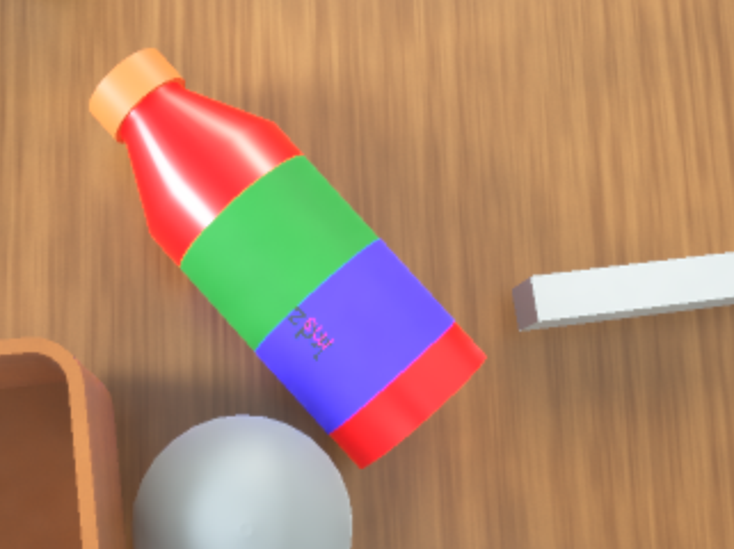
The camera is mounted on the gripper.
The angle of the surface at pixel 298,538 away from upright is 63 deg.
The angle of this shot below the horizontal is 75 deg.
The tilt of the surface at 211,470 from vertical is 55 deg.
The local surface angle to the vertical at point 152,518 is 35 deg.
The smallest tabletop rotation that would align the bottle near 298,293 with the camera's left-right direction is 47 deg.
